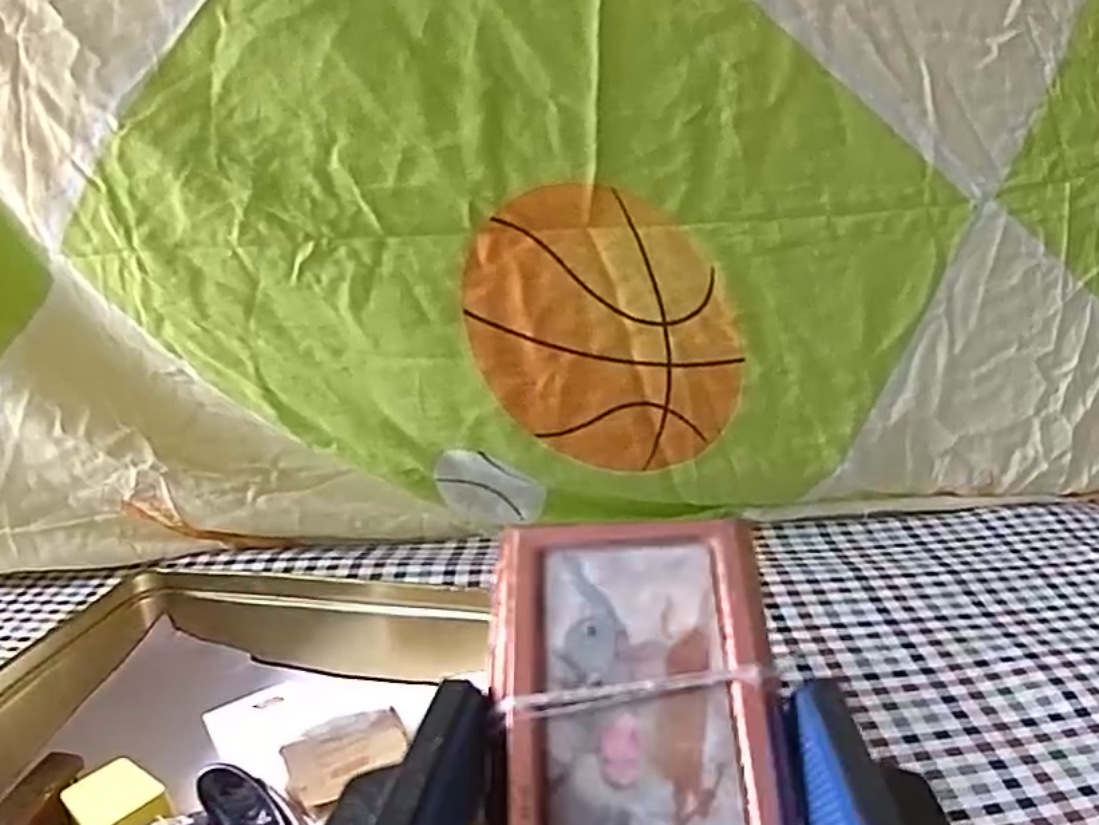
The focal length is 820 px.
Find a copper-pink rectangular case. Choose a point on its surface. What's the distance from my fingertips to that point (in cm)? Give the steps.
Where the fingertips would meet: at (633, 706), depth ≈ 13.1 cm
Copper-pink rectangular case: at (640, 806), depth ≈ 10.3 cm
Forward = object depth - fingertip depth = 10.3 - 13.1 = -2.8 cm
Right of the fingertips ≈ 0.1 cm
Down from the fingertips ≈ 0.7 cm
Straight-line distance = √(forward² + right² + down²) = √((-2.8)² + 0.1² + 0.7²) = 2.9 cm
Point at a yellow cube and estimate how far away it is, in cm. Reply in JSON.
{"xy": [119, 794], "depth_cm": 20.7}
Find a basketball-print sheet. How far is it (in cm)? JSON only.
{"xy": [238, 56], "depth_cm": 34.5}
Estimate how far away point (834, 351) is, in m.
0.46
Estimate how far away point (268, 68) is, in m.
0.35
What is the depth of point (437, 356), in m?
0.42
